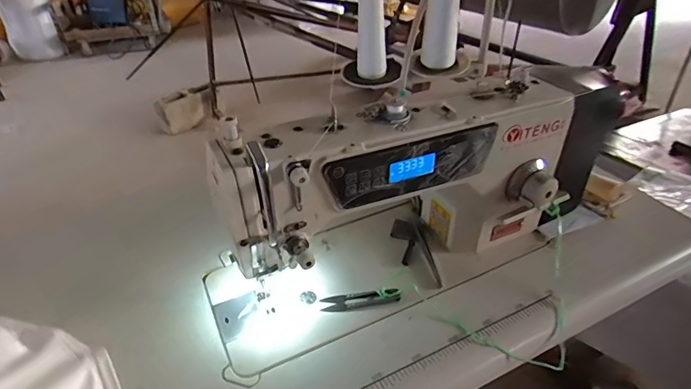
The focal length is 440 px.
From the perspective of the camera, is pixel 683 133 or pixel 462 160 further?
pixel 683 133

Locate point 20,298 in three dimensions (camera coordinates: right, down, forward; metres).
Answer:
(-1.453, 0.464, 1.950)

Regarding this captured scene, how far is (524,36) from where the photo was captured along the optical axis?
1.485 m

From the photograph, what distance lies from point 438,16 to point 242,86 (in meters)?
1.471

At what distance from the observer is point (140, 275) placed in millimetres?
2178

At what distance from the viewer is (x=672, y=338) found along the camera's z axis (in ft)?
2.579

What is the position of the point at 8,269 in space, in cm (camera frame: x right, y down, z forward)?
(-150.5, 33.5, 195.3)

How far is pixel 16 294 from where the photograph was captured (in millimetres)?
1947

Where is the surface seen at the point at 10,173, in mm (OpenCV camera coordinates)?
(-1546, -95, 2018)

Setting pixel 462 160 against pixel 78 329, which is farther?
pixel 78 329

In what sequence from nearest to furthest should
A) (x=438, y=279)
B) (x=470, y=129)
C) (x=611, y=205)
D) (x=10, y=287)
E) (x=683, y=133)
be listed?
(x=470, y=129) → (x=438, y=279) → (x=611, y=205) → (x=683, y=133) → (x=10, y=287)

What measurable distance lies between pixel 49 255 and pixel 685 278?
7.689 feet

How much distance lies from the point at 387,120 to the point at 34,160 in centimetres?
220.1

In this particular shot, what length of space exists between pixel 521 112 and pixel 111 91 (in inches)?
81.74

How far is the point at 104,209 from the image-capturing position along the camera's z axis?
6.850 ft

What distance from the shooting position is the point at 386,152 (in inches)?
17.11

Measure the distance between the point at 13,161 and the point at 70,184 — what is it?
0.281m

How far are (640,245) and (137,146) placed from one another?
2054 millimetres

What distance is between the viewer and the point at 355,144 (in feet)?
1.395

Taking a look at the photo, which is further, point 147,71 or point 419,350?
point 147,71

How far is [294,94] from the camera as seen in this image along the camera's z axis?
74.33 inches

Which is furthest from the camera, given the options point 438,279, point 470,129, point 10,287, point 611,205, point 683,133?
point 10,287

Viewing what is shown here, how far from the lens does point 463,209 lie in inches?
21.17
